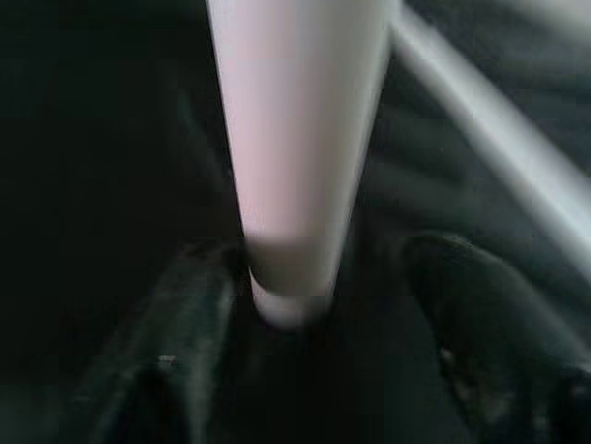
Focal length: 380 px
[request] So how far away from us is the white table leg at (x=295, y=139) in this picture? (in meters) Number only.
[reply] 0.067
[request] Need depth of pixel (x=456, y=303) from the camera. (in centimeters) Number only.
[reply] 7.1
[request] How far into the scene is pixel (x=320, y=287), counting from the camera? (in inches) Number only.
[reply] 3.9
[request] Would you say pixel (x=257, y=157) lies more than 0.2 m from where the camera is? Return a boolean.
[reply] false
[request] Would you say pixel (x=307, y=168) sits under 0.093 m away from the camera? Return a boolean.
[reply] true
